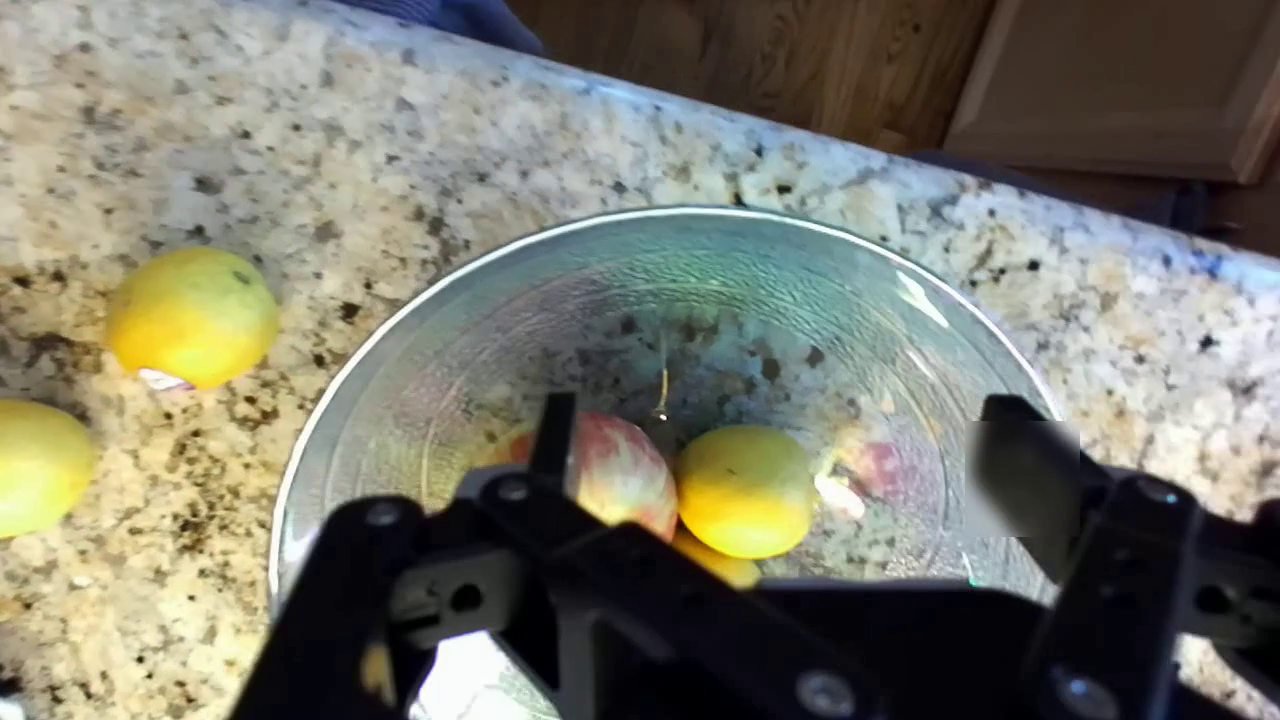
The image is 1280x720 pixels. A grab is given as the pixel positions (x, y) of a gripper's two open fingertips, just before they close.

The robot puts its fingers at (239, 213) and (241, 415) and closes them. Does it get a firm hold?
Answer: Yes

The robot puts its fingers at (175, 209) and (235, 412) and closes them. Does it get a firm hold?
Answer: Yes

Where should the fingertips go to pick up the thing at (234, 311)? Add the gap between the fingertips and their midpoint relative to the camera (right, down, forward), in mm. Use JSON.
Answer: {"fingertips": [[160, 227], [253, 396]], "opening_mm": 78, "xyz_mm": [-184, -20, 310]}

